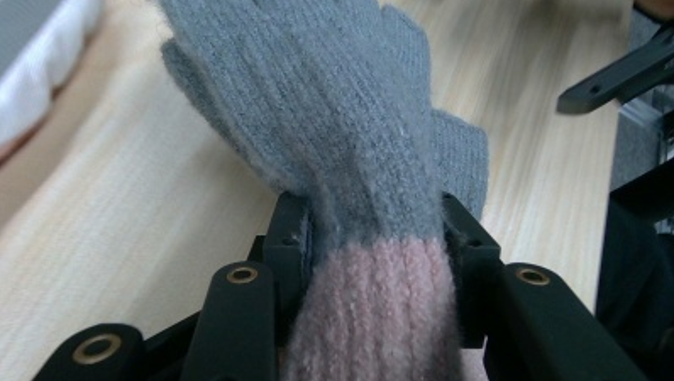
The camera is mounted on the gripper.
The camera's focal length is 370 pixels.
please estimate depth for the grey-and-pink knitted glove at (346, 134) Roughly 85 mm
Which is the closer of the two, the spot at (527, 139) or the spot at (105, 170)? The spot at (105, 170)
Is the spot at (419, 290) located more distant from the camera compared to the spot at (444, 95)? No
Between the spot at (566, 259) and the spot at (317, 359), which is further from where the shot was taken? The spot at (566, 259)
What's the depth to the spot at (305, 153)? Roughly 90 mm
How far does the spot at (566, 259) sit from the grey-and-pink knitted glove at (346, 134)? Roughly 150 mm
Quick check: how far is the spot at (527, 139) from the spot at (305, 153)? Roughly 151 mm
